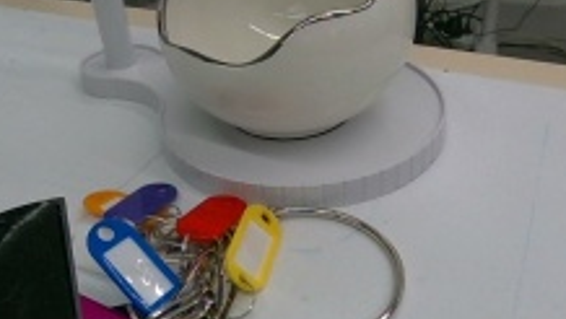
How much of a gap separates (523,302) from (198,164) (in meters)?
0.166

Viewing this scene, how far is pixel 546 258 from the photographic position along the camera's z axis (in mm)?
244

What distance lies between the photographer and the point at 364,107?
29.7 cm

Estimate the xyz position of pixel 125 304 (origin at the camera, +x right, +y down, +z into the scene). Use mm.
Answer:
(-65, 61, 231)

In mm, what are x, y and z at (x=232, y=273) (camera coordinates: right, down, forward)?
(-21, 47, 228)

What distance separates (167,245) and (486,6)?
1725 millimetres

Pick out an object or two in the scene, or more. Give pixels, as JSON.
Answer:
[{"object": "egg-shaped white bowl", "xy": [292, 14]}]

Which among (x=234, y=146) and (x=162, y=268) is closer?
(x=162, y=268)

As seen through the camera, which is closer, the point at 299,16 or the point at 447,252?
the point at 447,252

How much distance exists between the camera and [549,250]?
0.247 m

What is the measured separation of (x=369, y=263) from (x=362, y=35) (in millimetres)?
101

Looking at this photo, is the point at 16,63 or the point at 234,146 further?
the point at 16,63

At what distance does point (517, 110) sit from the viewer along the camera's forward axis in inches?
13.66

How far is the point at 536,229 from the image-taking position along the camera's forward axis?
0.259m

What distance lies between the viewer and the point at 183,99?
13.80 inches

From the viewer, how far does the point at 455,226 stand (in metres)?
0.264

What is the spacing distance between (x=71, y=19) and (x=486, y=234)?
418mm

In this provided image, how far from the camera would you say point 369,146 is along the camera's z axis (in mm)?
299
